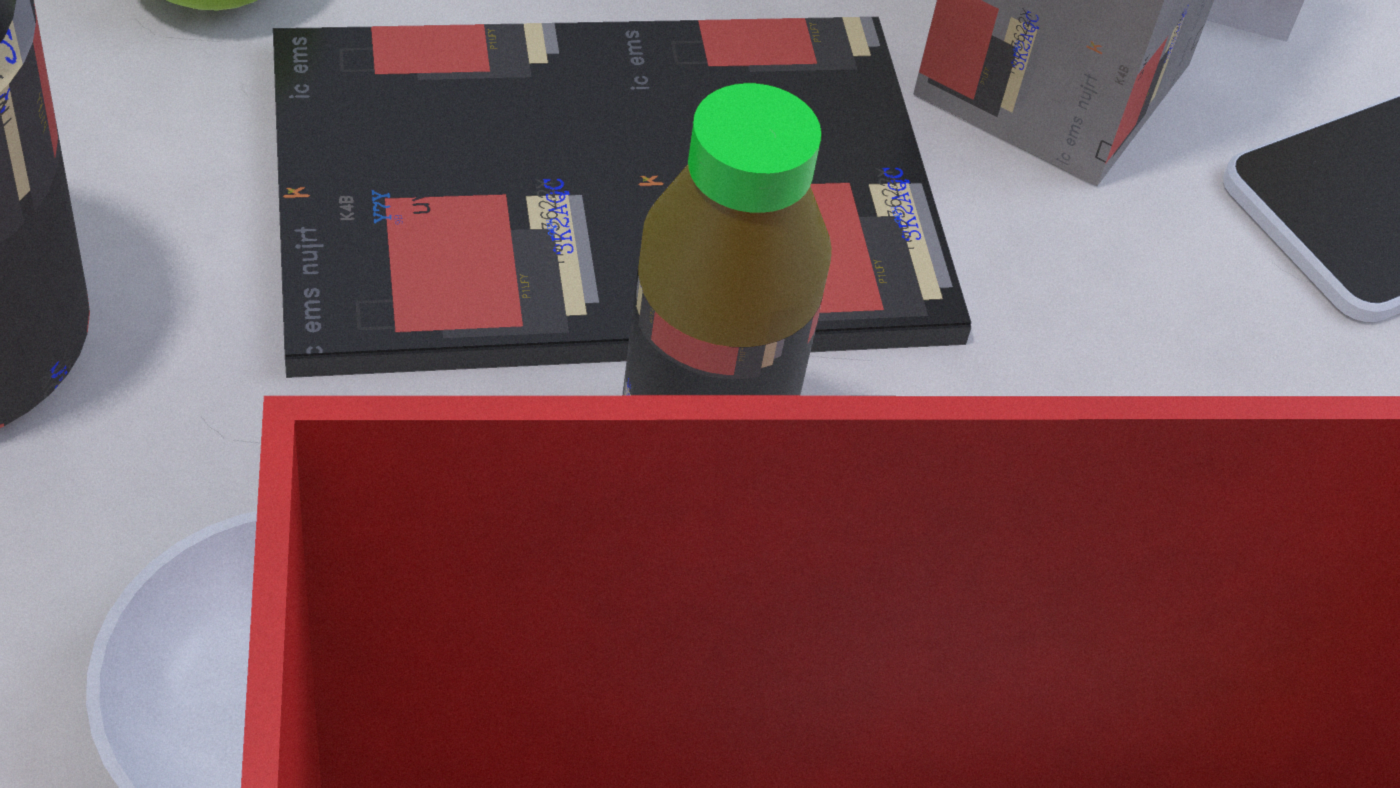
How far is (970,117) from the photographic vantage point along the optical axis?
680 mm

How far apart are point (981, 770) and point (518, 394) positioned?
0.226m

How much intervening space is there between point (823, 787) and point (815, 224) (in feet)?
0.504

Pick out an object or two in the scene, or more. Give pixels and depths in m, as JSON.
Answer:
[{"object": "book", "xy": [556, 181], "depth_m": 0.633}]

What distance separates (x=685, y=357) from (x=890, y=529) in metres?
0.186

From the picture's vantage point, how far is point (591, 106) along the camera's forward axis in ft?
2.150

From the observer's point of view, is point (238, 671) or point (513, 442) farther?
point (238, 671)

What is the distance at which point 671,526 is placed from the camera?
33.2 centimetres

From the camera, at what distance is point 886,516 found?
33.5 centimetres

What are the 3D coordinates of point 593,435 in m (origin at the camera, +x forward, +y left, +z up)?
(0.311, 0.016, -0.006)

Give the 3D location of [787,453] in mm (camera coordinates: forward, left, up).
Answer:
(319, -13, -9)

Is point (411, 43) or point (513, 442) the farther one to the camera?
point (411, 43)

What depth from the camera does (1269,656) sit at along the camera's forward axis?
380 millimetres

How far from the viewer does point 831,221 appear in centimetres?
63.5

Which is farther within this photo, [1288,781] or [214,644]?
[214,644]

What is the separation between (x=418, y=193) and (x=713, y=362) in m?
0.149

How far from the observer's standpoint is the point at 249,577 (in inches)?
20.88

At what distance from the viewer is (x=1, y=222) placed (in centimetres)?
51.0
